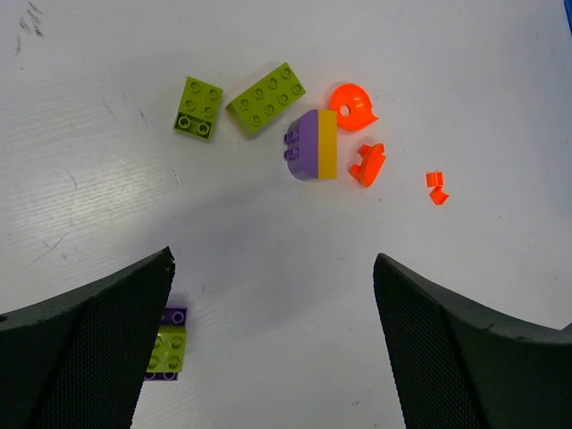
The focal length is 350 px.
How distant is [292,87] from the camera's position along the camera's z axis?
11.83 inches

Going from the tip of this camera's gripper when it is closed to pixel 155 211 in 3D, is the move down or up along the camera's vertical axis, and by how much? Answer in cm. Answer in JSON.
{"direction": "up", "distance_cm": 2.2}

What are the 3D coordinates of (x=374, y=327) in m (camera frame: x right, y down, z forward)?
(0.099, 0.122, 0.384)

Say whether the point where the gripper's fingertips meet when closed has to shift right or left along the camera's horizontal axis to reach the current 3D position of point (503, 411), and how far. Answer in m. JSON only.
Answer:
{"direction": "right", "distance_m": 0.046}

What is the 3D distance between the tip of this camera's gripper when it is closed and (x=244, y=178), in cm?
19.1

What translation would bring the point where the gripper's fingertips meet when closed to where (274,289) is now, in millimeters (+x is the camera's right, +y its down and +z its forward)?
(-4, 53, 194)

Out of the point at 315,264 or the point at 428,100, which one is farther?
the point at 428,100

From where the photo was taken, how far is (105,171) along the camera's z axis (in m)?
0.290

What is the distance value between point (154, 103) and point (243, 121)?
0.268ft

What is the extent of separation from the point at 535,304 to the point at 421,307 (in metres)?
0.492

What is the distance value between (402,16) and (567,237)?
38.4 cm

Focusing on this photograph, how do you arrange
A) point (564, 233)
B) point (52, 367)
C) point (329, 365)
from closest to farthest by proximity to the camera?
1. point (52, 367)
2. point (329, 365)
3. point (564, 233)

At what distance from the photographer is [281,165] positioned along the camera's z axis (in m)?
0.342

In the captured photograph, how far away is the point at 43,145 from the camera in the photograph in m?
0.274

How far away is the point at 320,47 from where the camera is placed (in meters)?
0.353

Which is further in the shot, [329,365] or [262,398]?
[329,365]

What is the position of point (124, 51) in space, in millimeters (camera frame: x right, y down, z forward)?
(-135, -139, 292)

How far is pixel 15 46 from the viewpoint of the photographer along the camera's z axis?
0.875 feet

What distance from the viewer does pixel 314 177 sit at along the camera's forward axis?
0.322 m

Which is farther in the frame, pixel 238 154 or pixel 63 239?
pixel 238 154

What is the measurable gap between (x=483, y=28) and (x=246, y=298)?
43.1cm

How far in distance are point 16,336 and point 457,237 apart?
1.443ft

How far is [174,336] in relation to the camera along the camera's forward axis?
277 millimetres

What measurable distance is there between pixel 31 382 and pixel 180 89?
283 millimetres

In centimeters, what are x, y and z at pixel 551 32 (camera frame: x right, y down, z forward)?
(36.1, -24.9, 46.8)

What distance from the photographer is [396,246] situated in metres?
0.390

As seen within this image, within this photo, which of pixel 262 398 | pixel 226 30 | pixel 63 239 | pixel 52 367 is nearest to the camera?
pixel 52 367
